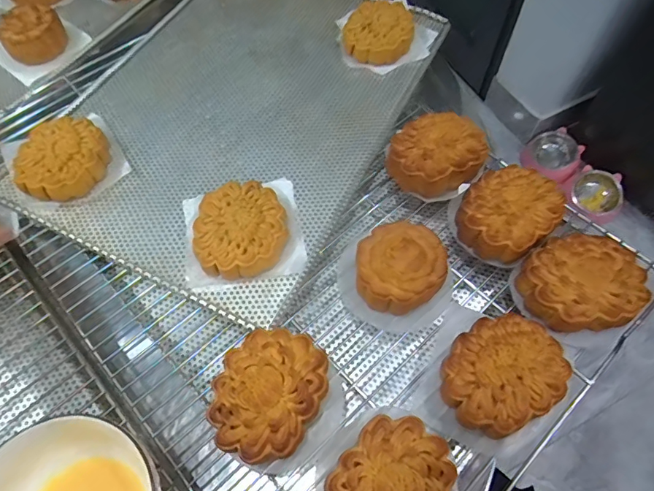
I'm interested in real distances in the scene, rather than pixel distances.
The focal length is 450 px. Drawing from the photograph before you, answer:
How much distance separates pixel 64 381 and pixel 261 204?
21.7 centimetres

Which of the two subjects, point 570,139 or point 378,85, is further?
point 570,139

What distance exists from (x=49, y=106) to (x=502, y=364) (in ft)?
1.721

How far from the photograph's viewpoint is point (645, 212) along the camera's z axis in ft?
3.845

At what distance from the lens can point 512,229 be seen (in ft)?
1.194

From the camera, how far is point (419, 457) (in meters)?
0.283

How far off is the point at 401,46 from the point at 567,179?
105.3cm

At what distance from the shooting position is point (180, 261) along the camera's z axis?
39.6cm

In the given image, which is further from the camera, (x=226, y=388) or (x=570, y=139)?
(x=570, y=139)

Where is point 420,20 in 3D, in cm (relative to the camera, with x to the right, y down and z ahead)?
(11.3, -27.3, 55.2)

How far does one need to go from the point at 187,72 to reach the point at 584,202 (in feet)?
3.773

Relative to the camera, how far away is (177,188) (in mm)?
439

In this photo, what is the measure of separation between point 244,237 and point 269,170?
4.02 inches

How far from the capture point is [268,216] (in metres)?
0.387

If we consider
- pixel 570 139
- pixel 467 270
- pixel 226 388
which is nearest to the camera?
pixel 226 388

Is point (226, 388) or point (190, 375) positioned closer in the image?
point (226, 388)

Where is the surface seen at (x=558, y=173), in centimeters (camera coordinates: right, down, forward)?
(70.7, -21.9, 138.2)

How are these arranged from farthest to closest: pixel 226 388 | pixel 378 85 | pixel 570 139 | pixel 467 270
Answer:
pixel 570 139, pixel 378 85, pixel 467 270, pixel 226 388

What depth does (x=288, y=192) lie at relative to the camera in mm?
427

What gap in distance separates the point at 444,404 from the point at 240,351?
15.3 centimetres

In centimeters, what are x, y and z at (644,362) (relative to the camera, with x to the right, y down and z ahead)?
(73.7, 27.0, 105.2)

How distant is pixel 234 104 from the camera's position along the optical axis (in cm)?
49.7

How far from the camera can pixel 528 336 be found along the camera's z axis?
1.040 ft
